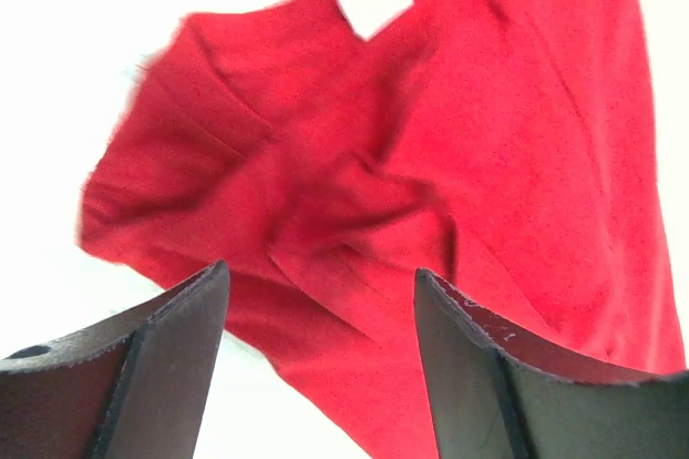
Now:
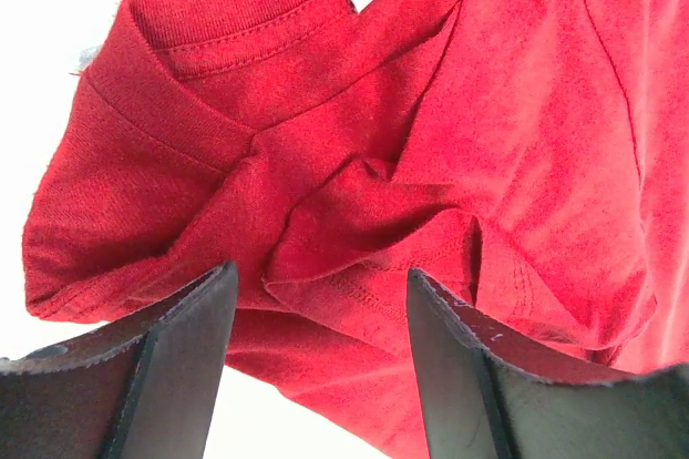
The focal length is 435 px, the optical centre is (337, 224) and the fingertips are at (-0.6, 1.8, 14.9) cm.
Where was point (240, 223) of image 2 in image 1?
[253, 196]
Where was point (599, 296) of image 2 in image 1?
[569, 304]
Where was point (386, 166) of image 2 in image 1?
[375, 163]
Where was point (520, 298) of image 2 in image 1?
[494, 299]
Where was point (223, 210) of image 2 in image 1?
[239, 182]
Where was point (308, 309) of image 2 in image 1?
[306, 285]
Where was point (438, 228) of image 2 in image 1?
[419, 224]
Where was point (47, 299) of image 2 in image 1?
[94, 240]
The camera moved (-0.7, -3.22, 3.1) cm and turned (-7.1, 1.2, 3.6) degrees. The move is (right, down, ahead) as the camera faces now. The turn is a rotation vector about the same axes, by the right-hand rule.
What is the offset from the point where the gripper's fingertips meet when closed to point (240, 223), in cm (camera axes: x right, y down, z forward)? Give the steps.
Match in image 1: (253, 196)
Lens distortion: small
With the camera's turn undone = (253, 196) rotated by (7.1, -1.2, -3.6) degrees = (239, 147)
Shift in y = 147 - 223 = -76 px
Pixels from centre = 147 - 224 = -77 px
Depth = (focal length × move down - pixels from centre × move ahead) / shift = (435 × (-3.22) - (-77) × 3.1) / (-76) = (-1400.7 - (-238.7)) / (-76) = -1162 / (-76) = 15.3 cm
Right of the camera = (x - centre x) × depth / focal length = (240 - 337) × 15.3 / 435 = -3.4 cm
Down from the camera = (y - centre y) × depth / focal length = (223 - 224) × 15.3 / 435 = 0.0 cm
Offset = (right, down, depth) - fingertips = (-3.4, 0.0, 15.3) - (-0.6, 1.8, 14.9) = (-2.8, -1.8, 0.4) cm
If I closed now, would that point be between the fingertips? no
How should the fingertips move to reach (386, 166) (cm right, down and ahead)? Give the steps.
Match in image 1: (375, 163)
Lens distortion: small
With the camera's turn undone = (375, 163) rotated by (7.1, -1.2, -3.6) degrees = (361, 105)
Shift in y = 105 - 166 = -61 px
Pixels from centre = 105 - 224 = -119 px
Depth = (focal length × move down - pixels from centre × move ahead) / shift = (435 × (-3.22) - (-119) × 3.1) / (-61) = (-1400.7 - (-368.9)) / (-61) = -1031.8 / (-61) = 16.9 cm
Right of the camera = (x - centre x) × depth / focal length = (386 - 337) × 16.9 / 435 = 1.9 cm
Down from the camera = (y - centre y) × depth / focal length = (166 - 224) × 16.9 / 435 = -2.3 cm
Offset = (right, down, depth) - fingertips = (1.9, -2.3, 16.9) - (-0.6, 1.8, 14.9) = (2.5, -4.1, 2.0) cm
If I closed now, would that point be between the fingertips? no
